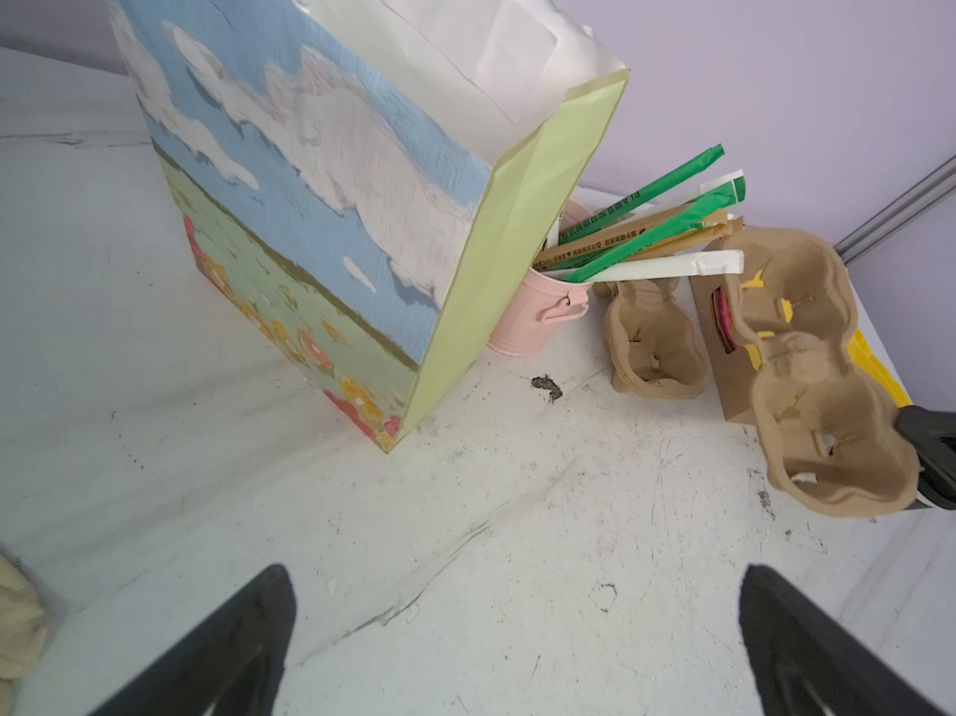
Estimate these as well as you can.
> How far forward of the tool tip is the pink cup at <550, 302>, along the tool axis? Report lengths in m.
0.268 metres in the pointing direction.
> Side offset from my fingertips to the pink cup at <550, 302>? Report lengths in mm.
Probably 25 millimetres right.
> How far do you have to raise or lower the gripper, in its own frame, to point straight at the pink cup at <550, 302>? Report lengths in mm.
It's 47 millimetres down.
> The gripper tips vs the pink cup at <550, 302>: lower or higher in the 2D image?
The gripper tips are lower in the 2D image.
